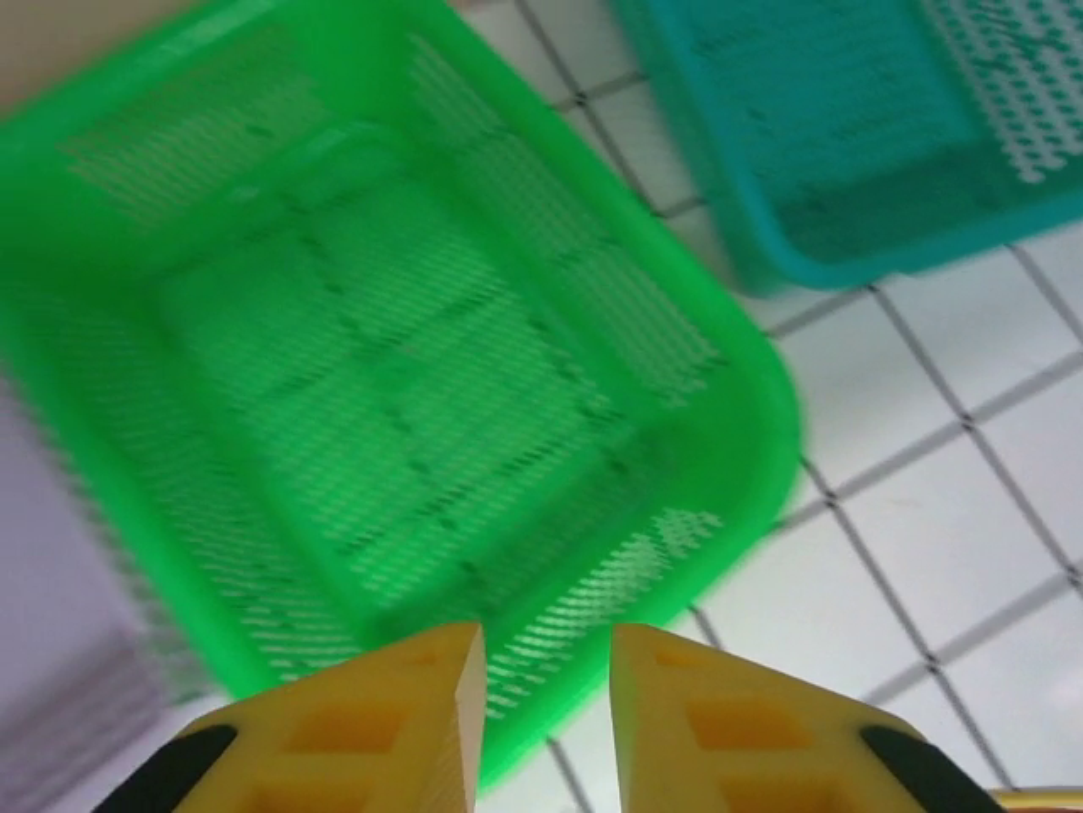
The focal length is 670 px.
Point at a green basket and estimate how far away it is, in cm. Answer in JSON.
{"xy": [381, 373], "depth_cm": 38.6}
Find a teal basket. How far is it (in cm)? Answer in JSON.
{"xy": [867, 139], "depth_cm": 43.9}
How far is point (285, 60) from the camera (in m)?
0.37
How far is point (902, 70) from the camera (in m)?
0.45
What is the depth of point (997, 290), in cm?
41.8
